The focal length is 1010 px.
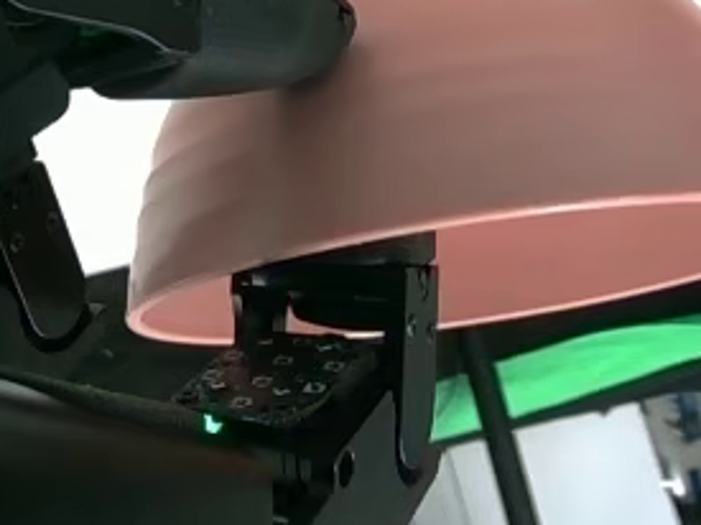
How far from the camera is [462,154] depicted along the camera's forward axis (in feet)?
0.42

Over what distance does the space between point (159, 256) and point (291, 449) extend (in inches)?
1.72

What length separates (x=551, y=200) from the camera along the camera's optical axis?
127 millimetres

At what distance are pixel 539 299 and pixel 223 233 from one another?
130 millimetres

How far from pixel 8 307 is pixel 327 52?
5.3cm

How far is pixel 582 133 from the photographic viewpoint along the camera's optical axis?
131 mm

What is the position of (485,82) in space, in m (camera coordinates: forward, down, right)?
(0.133, -0.024, 0.018)

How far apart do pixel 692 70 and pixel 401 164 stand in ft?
0.15

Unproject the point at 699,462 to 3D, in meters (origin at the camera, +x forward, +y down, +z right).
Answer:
(5.639, 1.071, 1.874)

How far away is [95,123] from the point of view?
0.31 m

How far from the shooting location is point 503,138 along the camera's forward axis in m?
0.13

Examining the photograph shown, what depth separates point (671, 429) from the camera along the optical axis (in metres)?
5.67

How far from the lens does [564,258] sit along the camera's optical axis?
0.823 feet

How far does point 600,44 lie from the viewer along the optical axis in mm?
139

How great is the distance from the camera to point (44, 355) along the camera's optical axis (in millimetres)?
116

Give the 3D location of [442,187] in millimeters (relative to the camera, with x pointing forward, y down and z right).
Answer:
(128, -10, 11)
